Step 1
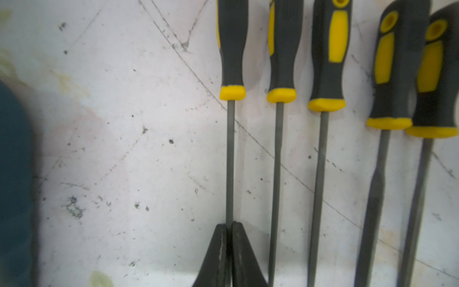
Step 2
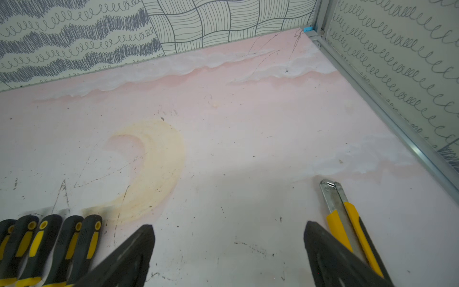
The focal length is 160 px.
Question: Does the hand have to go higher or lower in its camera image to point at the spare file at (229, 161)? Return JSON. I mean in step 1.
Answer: {"estimate": "up"}

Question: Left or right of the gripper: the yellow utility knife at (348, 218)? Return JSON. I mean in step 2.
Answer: {"estimate": "right"}

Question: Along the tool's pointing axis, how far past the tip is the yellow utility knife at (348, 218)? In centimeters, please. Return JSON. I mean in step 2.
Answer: {"estimate_cm": 4.0}

